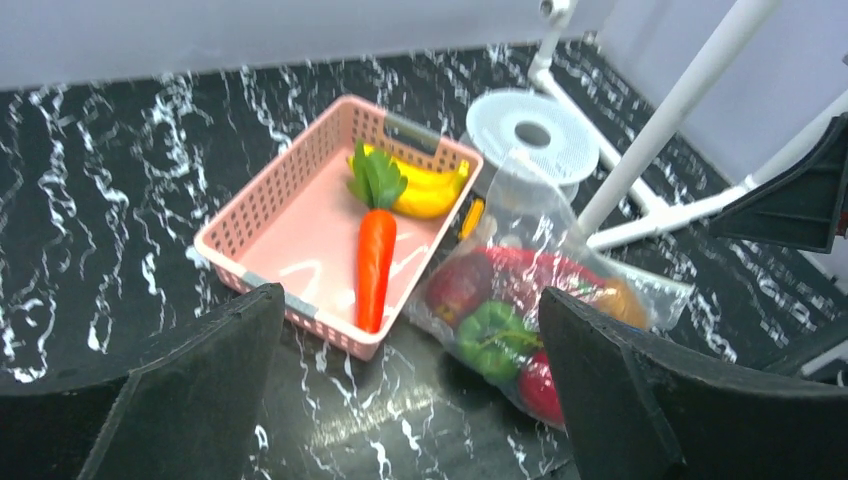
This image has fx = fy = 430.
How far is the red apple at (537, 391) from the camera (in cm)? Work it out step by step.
Real size ≈ 6.1 cm
Opposite edges: (529, 361), (545, 421)
Size in the image = √((545 - 529)² + (421 - 361)²) = 62 px
Depth = focal length · real size / size in the image = 430 · 6.1 / 62 = 42.3 cm
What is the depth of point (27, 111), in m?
0.576
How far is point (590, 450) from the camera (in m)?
0.108
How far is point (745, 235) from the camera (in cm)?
35.2
